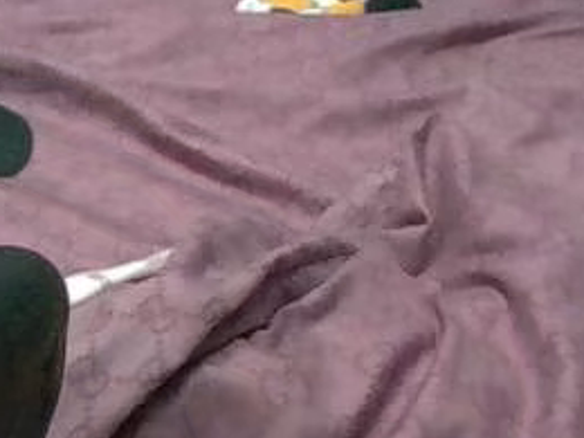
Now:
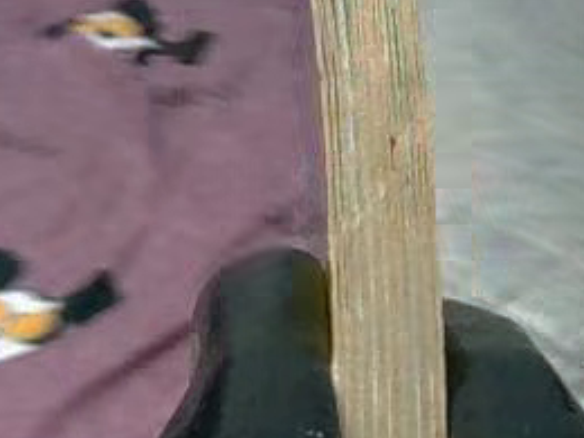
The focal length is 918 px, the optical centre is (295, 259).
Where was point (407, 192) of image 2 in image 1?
moved
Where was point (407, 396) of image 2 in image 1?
out of view
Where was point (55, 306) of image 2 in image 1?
[360, 0]
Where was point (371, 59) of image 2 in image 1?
moved
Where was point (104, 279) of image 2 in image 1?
out of view
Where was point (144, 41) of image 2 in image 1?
out of view
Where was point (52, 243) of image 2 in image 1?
out of view
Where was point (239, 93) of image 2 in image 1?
out of view
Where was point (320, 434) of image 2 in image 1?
on the gripper
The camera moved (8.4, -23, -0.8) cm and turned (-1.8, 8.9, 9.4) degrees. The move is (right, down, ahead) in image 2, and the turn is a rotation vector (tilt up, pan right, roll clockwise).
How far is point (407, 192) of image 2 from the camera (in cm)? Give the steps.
Same point in image 1: it moved, so can't triangulate
Estimated depth: about 8.0 cm
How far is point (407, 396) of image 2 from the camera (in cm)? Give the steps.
Same point in image 1: out of view, so can't triangulate
Estimated depth: about 7.3 cm
